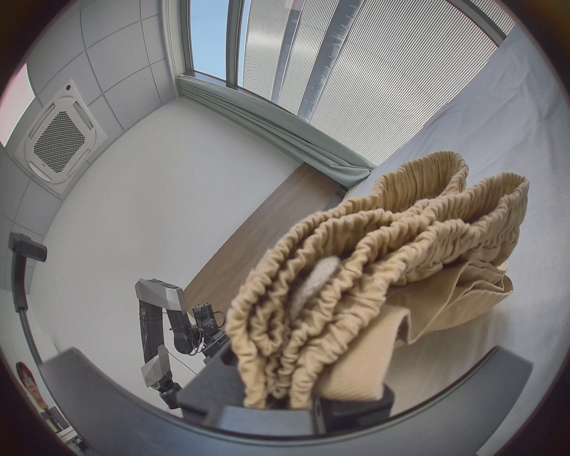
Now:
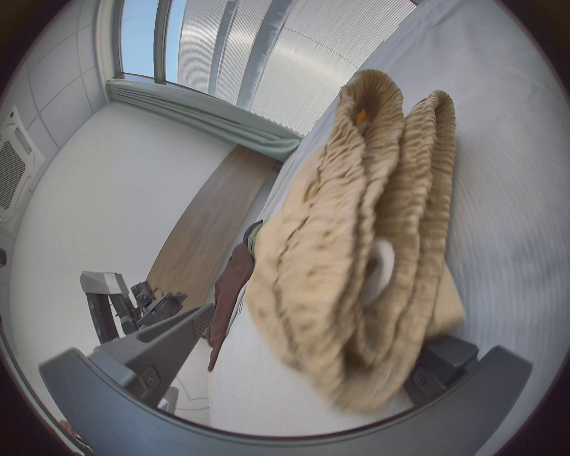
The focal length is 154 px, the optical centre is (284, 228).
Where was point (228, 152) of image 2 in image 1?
[294, 169]
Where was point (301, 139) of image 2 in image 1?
[371, 170]
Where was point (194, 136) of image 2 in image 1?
[261, 147]
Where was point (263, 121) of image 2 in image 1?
[335, 144]
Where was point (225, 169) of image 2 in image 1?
[290, 186]
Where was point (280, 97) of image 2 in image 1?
[356, 122]
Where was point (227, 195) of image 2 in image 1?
[288, 214]
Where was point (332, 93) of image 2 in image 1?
[407, 125]
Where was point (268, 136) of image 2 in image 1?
[337, 160]
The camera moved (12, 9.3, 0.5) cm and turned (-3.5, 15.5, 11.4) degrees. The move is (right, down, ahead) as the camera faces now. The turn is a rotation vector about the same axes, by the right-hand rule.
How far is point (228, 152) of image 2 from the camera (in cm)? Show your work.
In image 1: (294, 169)
Lens distortion: too large to triangulate
Depth by eye ≈ 123.5 cm
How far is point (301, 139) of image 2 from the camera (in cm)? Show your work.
In image 1: (371, 170)
Lens distortion: too large to triangulate
Depth by eye ≈ 108.9 cm
